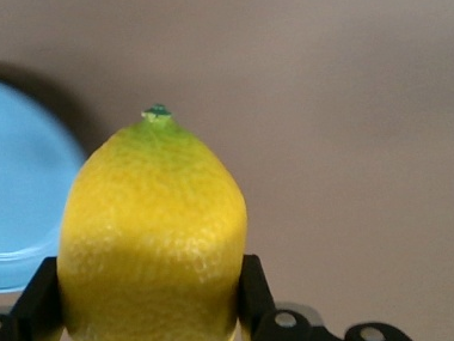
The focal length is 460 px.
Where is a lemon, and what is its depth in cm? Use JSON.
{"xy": [153, 231], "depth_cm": 12.4}
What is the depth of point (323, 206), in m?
0.35
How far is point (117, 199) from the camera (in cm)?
12.8
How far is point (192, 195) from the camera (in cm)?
13.0
